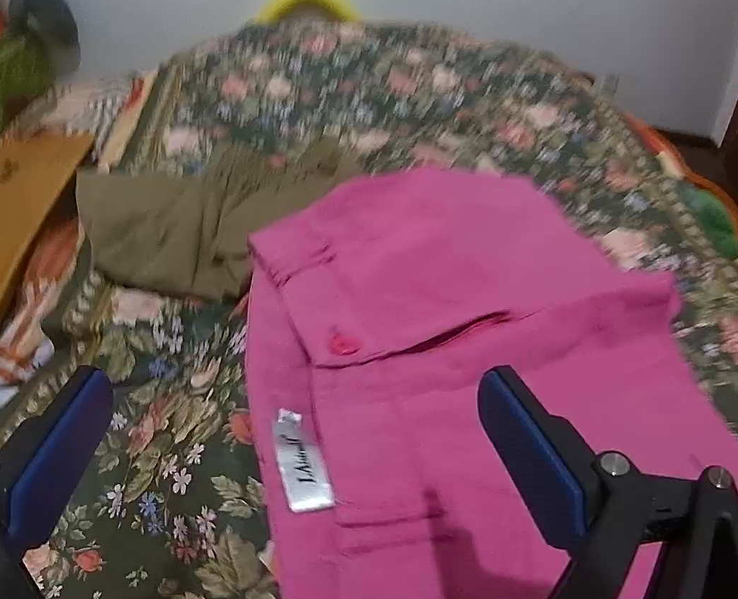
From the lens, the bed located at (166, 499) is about 7 in away.
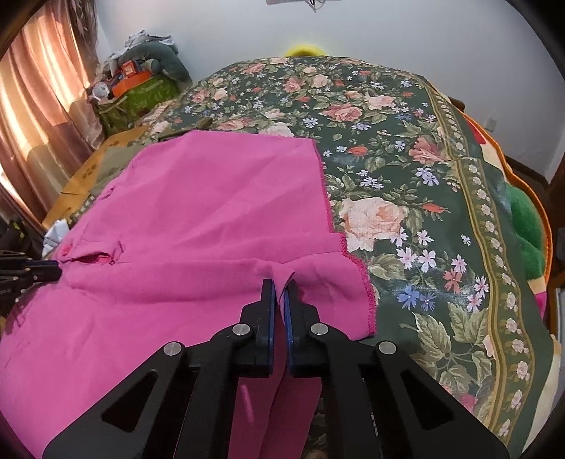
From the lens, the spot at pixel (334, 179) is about 8 in away.
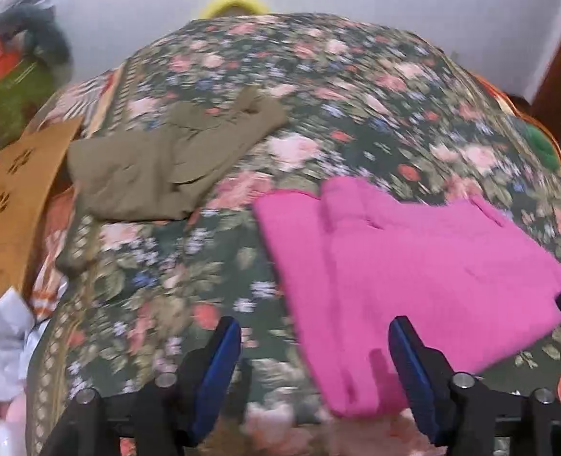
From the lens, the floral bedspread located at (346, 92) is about 16 in away.
